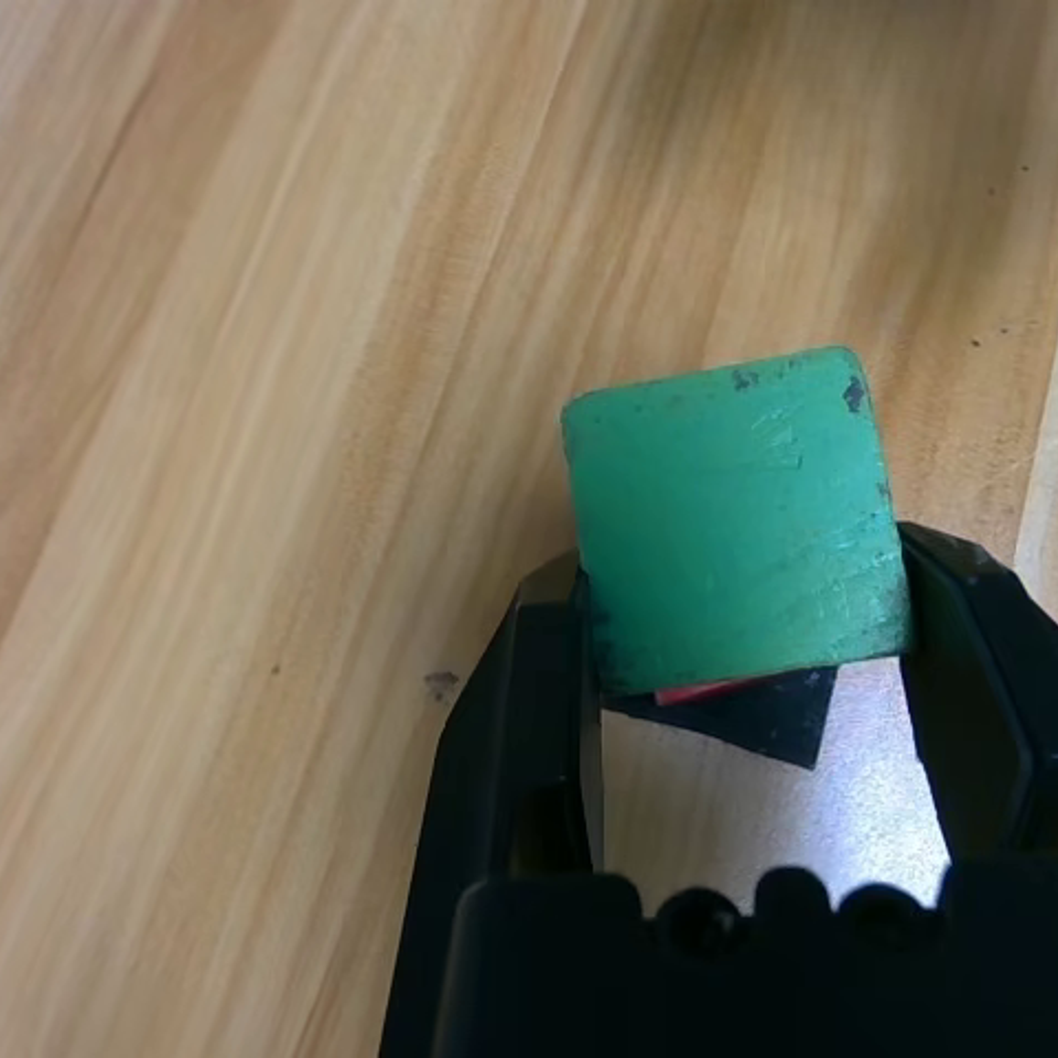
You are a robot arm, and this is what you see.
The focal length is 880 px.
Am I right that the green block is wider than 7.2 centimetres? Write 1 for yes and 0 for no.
0
